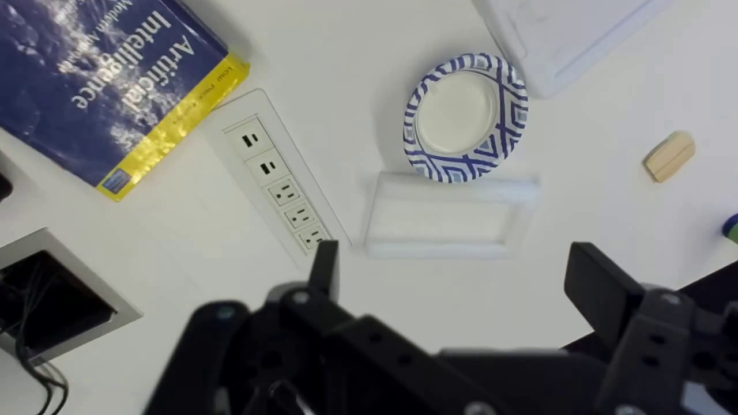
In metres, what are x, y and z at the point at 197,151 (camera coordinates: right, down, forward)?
(-0.187, -0.061, 0.452)

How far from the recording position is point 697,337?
11.0 cm

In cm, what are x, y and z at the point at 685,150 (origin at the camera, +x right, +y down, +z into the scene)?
(45.6, -8.6, 61.5)

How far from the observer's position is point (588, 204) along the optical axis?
0.630m

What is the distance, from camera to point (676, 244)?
72.8cm

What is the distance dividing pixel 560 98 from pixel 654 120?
0.527 feet

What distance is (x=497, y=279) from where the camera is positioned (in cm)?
67.0

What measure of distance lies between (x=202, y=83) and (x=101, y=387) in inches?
19.16

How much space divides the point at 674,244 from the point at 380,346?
0.823 meters

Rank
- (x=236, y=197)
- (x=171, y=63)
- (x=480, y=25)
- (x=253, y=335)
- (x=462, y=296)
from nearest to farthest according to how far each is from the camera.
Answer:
1. (x=253, y=335)
2. (x=171, y=63)
3. (x=480, y=25)
4. (x=236, y=197)
5. (x=462, y=296)

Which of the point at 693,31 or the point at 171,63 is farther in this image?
the point at 693,31

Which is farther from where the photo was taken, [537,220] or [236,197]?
[537,220]

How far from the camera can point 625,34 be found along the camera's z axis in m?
0.495

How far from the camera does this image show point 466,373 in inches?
3.48

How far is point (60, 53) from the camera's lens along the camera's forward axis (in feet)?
1.119

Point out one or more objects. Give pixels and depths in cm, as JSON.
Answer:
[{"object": "blue-and-white bowl", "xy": [464, 118], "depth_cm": 50.2}]

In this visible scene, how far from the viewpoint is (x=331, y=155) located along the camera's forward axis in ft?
1.612

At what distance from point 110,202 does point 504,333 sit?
2.089ft
